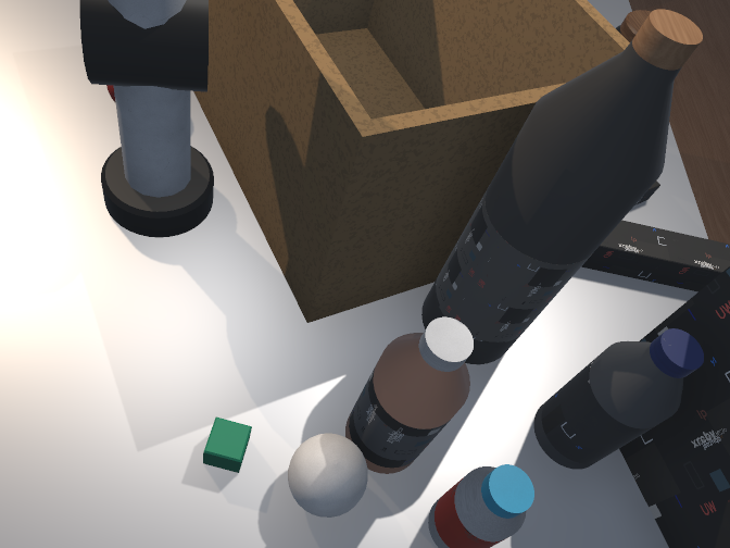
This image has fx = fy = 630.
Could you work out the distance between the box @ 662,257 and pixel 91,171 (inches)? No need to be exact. I get 22 in.
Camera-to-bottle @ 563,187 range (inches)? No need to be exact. 15 in or so.
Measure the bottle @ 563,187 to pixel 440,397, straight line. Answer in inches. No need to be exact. Straight line: 6 in.
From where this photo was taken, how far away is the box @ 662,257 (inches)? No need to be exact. Maybe 25 in.
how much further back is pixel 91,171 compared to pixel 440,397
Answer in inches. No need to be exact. Pixel 91,171 is 8 in farther back.
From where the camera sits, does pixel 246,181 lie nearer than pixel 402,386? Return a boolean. False
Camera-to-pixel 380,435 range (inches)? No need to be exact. About 17 in.
